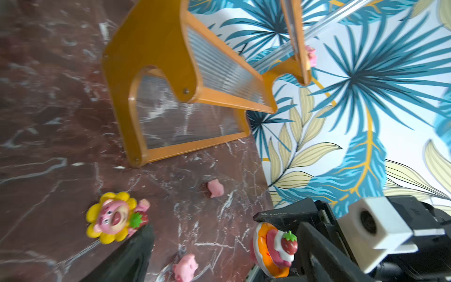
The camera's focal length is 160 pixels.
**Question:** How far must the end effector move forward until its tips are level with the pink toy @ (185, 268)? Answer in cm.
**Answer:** 7.8 cm

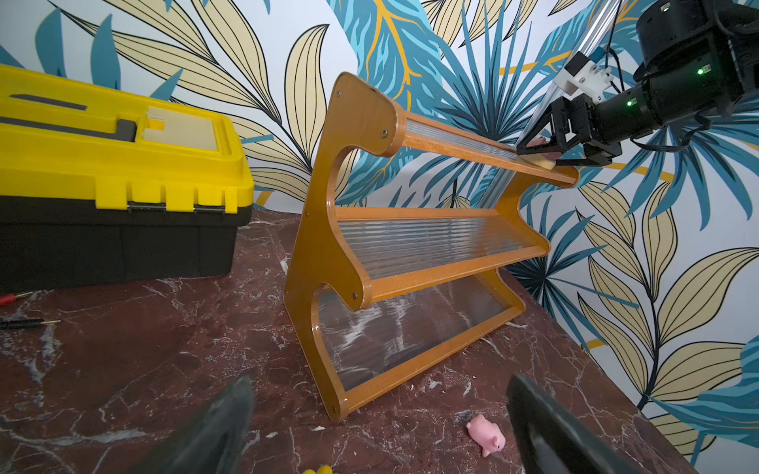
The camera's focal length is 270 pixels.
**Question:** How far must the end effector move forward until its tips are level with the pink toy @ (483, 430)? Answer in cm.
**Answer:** 14.2 cm

